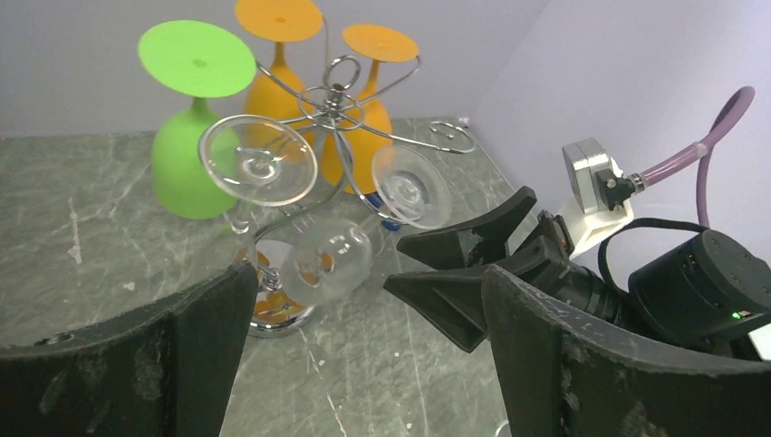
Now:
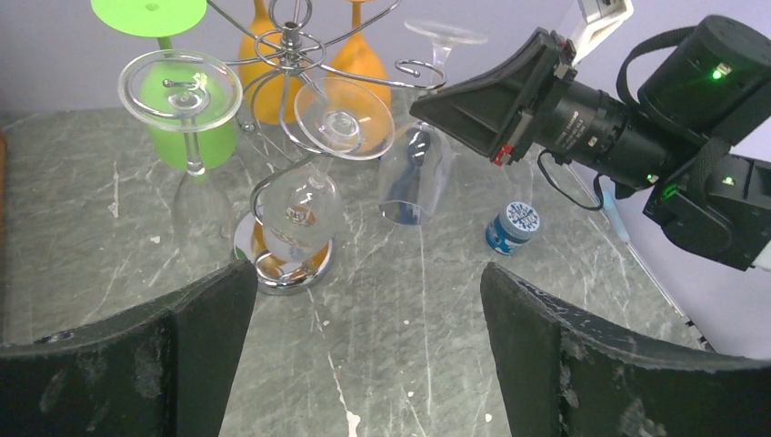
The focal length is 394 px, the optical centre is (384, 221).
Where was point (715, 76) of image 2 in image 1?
moved
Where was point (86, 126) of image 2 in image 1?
[29, 156]
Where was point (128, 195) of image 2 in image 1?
[91, 236]
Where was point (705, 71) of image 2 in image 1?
moved
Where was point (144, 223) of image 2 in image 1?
[114, 268]
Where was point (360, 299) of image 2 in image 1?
[351, 335]
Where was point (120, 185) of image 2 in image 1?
[80, 225]
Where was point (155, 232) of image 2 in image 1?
[127, 278]
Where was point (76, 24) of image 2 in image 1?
[28, 45]
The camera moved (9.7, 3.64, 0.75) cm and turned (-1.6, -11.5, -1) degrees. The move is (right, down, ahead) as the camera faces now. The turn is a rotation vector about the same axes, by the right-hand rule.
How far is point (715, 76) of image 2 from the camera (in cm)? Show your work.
Match in image 1: it moved, so can't triangulate
Estimated depth ~ 24.9 cm
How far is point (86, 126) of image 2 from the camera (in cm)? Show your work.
Match in image 1: (29, 156)
Lens distortion: small
Without the rotation = (29, 156) rotated by (1.6, 11.5, 1) degrees = (152, 150)
Parallax in x = 152 - 86 = 66 px
Pixels from centre = 152 - 384 = -232 px
Depth = (focal length * move right - pixels from centre * move ahead) / parallax = (394 * 9.7 - (-232) * 0.75) / 66 = (3821.8 - (-174)) / 66 = 3995.8 / 66 = 60.5 cm
